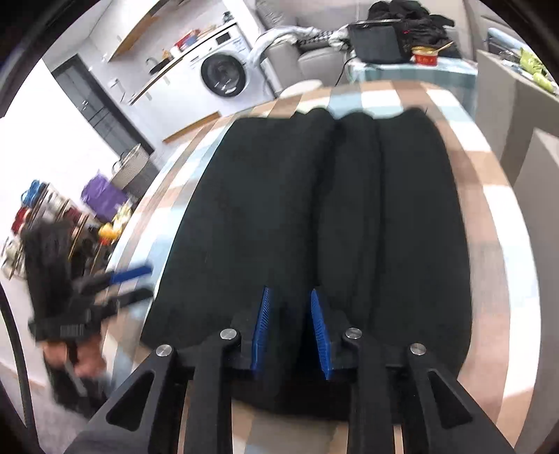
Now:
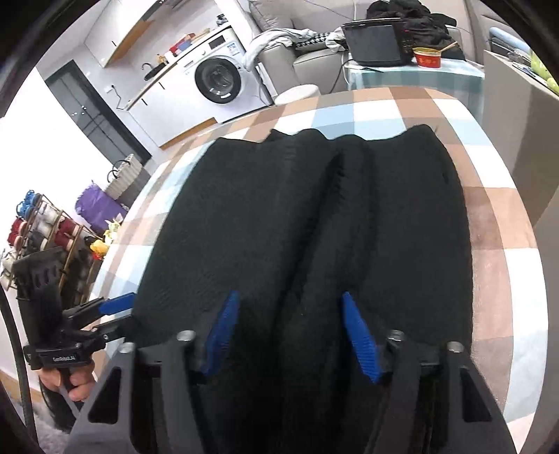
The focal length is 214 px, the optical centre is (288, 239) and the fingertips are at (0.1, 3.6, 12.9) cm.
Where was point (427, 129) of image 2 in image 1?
[415, 108]
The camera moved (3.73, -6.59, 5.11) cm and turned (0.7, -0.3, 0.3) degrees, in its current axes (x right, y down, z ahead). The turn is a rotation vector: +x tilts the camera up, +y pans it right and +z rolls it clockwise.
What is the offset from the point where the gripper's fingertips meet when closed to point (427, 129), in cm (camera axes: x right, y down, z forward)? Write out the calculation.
In image 1: (415, 108)
Lens distortion: too large to triangulate
Depth ≈ 15.8 cm
Right of the camera ≈ 13.7 cm
Down from the camera ≈ -10.9 cm
Offset = (right, down, depth) − fingertips = (13.7, -10.9, 15.8) − (0.1, 3.6, 12.9) = (13.6, -14.5, 2.9) cm
Between the fingers? no
